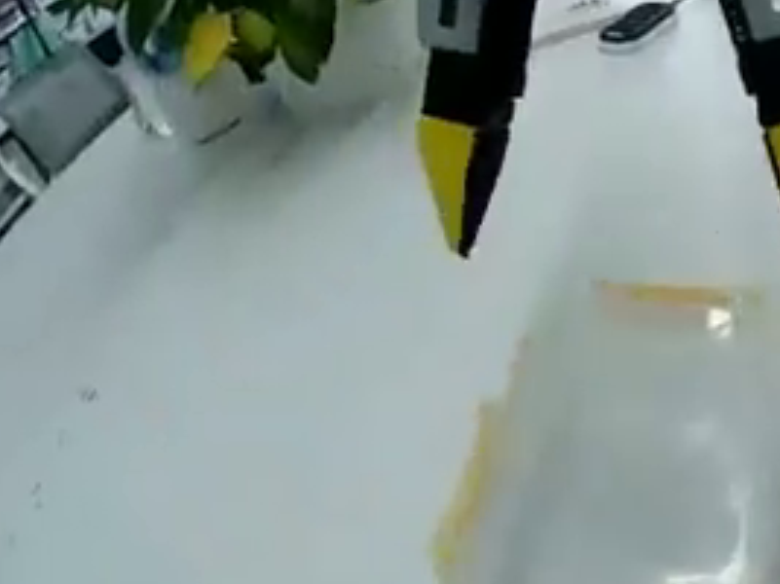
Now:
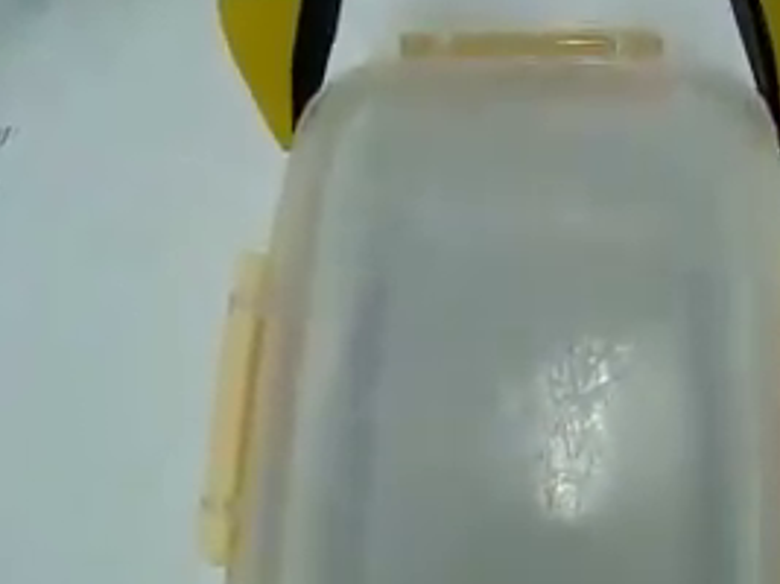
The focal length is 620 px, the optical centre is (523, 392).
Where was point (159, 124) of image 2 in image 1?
[204, 446]
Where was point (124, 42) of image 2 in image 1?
[196, 346]
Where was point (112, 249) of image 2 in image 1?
[155, 542]
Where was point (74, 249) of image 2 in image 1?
[131, 528]
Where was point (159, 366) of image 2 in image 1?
out of view
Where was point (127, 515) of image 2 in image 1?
out of view
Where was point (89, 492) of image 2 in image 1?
out of view
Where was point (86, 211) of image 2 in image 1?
[144, 500]
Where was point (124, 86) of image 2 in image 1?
[188, 394]
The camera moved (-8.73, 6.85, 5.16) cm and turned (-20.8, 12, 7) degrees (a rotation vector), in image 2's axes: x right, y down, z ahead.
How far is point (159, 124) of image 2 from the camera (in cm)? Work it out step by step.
In image 1: (204, 446)
Lens distortion: too large to triangulate
Depth ≈ 22.4 cm
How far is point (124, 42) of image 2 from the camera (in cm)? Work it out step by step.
In image 1: (196, 346)
Lens distortion: too large to triangulate
Depth ≈ 24.7 cm
